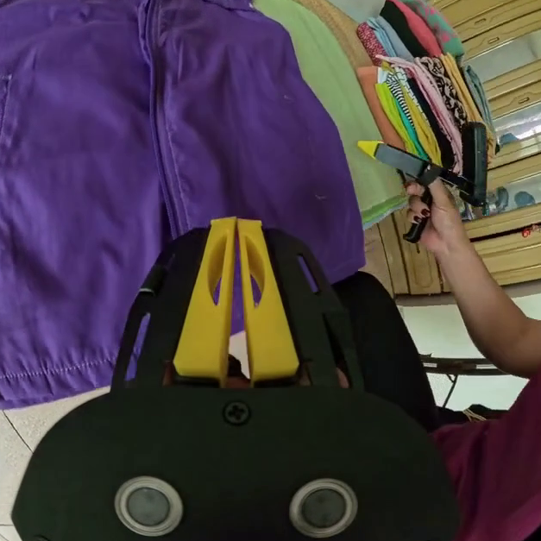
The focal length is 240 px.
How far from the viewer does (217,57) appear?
1.006 feet

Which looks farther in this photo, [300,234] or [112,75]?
[300,234]

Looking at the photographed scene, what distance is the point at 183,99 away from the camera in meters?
0.262

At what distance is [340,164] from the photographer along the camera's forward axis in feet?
1.581

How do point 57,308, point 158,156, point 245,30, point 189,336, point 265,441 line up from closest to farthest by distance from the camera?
1. point 265,441
2. point 189,336
3. point 57,308
4. point 158,156
5. point 245,30

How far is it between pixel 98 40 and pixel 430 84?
1054mm

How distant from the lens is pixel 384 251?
2.375m

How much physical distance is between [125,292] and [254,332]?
0.200 m

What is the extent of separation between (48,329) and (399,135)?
112.9 centimetres

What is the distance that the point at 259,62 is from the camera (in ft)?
1.214

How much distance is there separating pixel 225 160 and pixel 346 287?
35.9 centimetres

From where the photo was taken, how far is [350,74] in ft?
2.529

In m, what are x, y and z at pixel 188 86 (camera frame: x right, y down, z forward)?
(-0.113, -0.262, 0.268)

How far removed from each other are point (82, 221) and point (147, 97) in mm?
189

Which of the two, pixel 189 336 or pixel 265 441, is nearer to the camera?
pixel 265 441

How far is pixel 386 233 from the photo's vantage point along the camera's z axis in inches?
89.83

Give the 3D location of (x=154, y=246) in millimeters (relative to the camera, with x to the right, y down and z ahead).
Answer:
(-124, -23, 238)

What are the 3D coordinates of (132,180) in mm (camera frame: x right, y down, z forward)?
(-152, -96, 226)

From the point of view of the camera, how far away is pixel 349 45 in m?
0.873

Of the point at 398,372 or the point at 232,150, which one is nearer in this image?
the point at 232,150

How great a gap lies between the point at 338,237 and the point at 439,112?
0.758 metres

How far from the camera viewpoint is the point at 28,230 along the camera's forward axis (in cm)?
15.6

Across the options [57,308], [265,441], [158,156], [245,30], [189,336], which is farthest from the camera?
[245,30]
